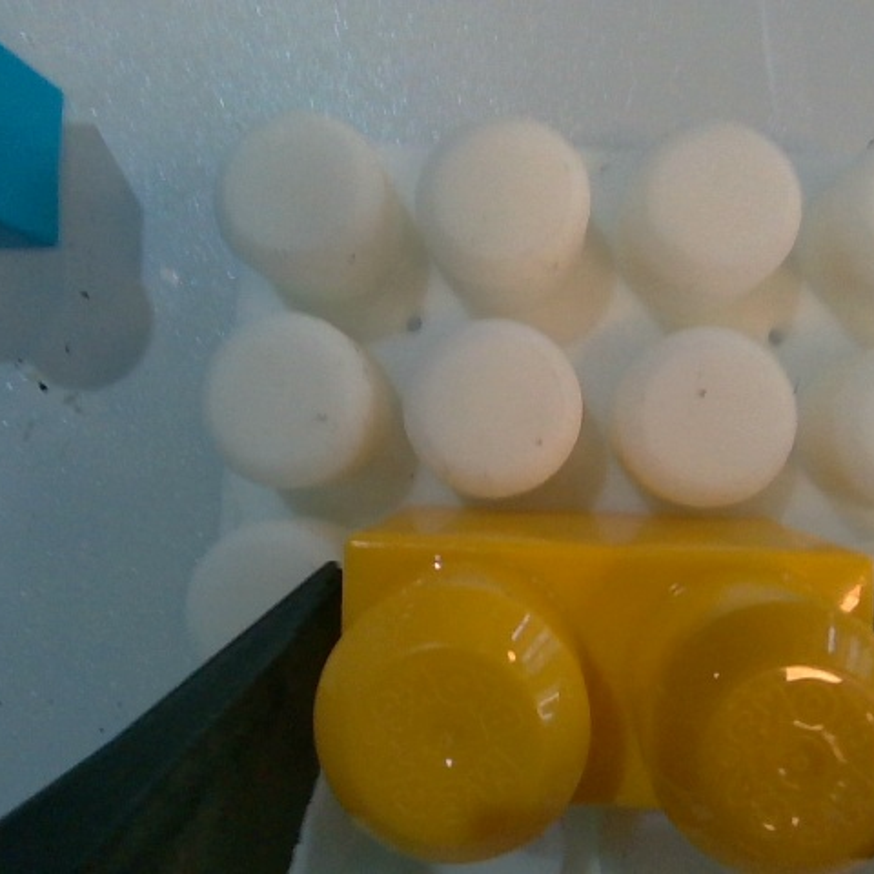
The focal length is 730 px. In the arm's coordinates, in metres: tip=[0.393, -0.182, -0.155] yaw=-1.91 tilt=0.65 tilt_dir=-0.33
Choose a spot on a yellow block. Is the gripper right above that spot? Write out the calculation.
Yellow block: pixel (616, 700)
Where the gripper would land: (577, 600)
Offset right in the picture ≈ 0.002 m
Offset up in the picture ≈ -0.009 m
Picture right, in the arm's axes = (cos(yaw), sin(yaw)) = (cos(-1.91), sin(-1.91)) = (-0.333, -0.943)
Picture up, in the arm's axes = (-sin(yaw), cos(yaw)) = (0.943, -0.333)
Move = offset right × picture right + offset up × picture up = 0.002 × (-0.333, -0.943) + (-0.009) × (0.943, -0.333) = (-0.009, 0.001) m
Goal = tip + move = (0.393, -0.182) + (-0.009, 0.001) = (0.384, -0.181) m
Length of the move = √((-0.009)² + 0.001²) = 0.009 m
Lined up (within 0.02 m)? 0.009 < 0.02, so yes
